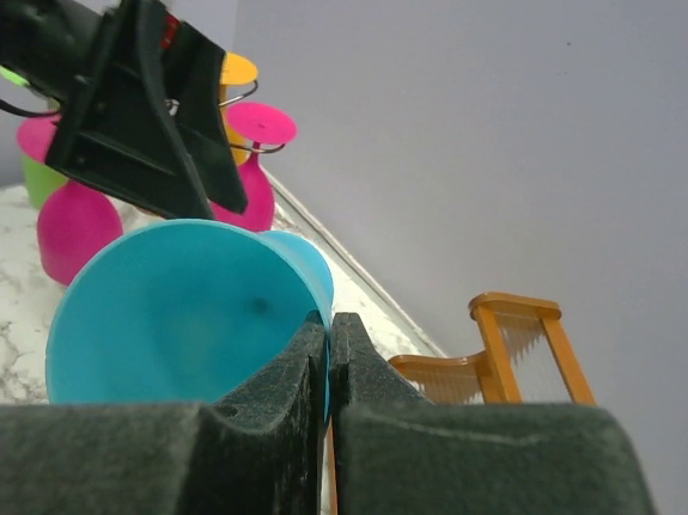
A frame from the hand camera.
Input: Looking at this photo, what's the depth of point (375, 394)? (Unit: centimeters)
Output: 8.2 centimeters
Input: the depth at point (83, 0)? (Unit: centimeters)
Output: 68.9 centimeters
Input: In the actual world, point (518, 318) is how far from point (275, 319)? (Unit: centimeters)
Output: 38.8 centimeters
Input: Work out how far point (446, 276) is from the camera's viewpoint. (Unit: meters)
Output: 0.771 meters
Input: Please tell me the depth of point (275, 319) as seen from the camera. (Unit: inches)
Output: 7.2 inches
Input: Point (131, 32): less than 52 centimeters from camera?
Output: yes
